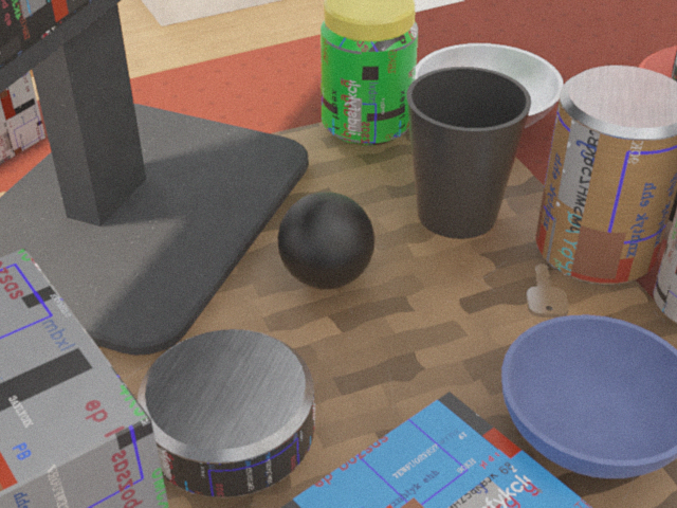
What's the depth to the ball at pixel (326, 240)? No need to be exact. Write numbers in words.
fifty-two centimetres
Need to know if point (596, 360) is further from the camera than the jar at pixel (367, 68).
no
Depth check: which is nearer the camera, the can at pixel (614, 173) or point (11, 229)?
the can at pixel (614, 173)
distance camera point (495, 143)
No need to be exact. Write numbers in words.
fifty-four centimetres
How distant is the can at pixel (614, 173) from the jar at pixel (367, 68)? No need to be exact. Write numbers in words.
nineteen centimetres
